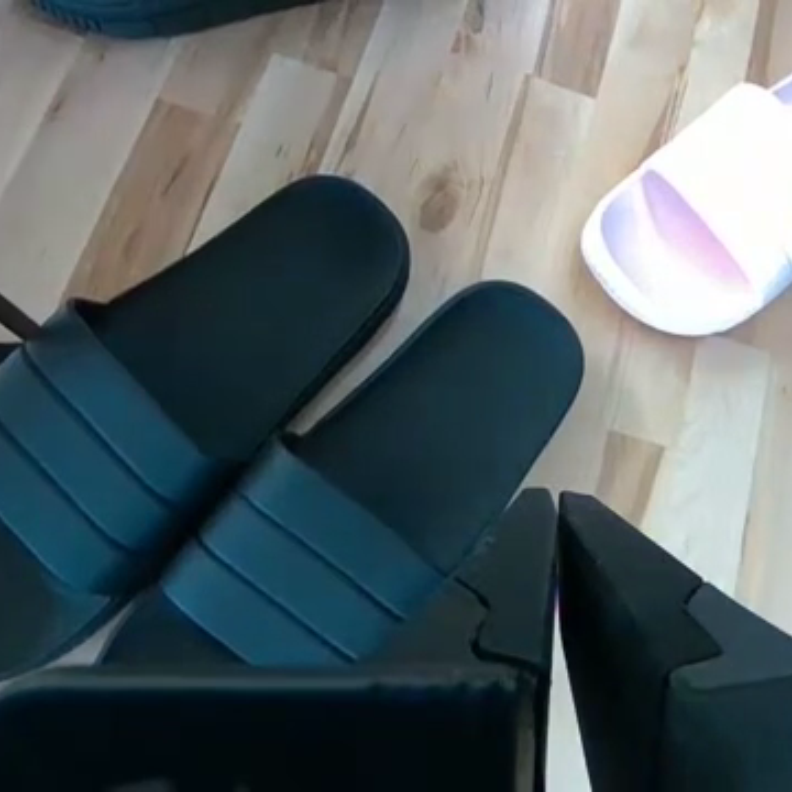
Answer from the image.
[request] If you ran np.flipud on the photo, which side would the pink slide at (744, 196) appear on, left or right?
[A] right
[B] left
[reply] A
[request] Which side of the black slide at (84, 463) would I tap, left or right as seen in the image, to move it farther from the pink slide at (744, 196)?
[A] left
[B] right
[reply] B
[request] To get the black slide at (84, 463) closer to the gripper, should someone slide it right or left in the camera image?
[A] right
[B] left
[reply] A
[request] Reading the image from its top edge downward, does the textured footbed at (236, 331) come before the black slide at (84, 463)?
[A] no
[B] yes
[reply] B
